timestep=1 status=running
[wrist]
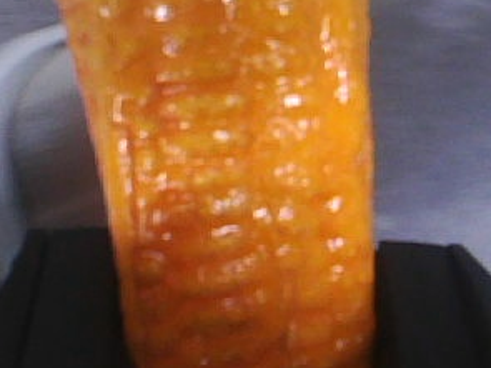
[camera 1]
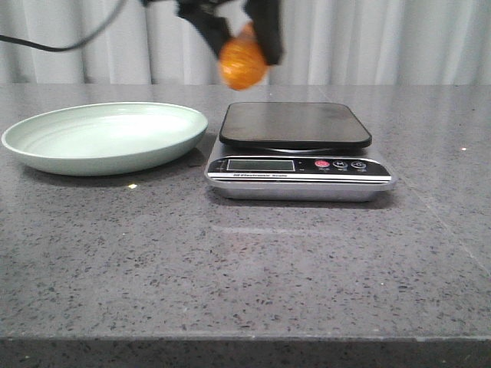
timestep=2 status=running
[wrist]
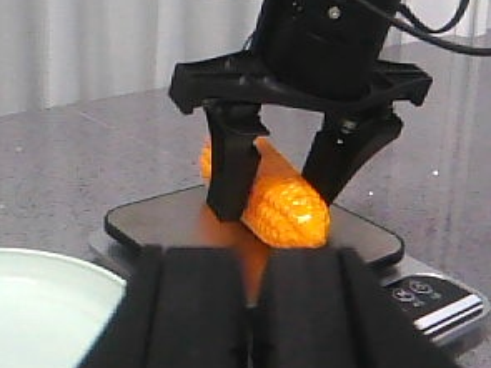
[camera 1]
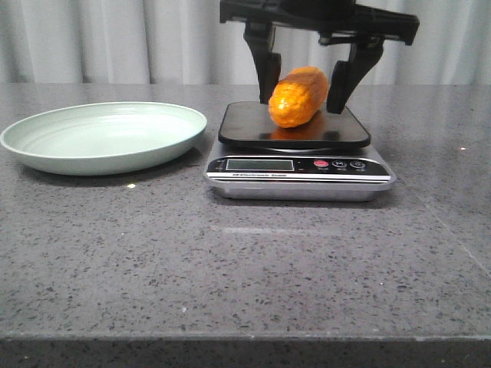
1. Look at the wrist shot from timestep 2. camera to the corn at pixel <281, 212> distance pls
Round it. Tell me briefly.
Somewhere near 17 inches.
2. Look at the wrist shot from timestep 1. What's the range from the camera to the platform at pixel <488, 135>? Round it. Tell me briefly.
Looks like 7 inches.
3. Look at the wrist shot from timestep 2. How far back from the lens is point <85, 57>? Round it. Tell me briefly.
Somewhere near 32 inches.
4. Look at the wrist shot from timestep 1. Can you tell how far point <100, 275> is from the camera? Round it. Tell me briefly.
4 inches.
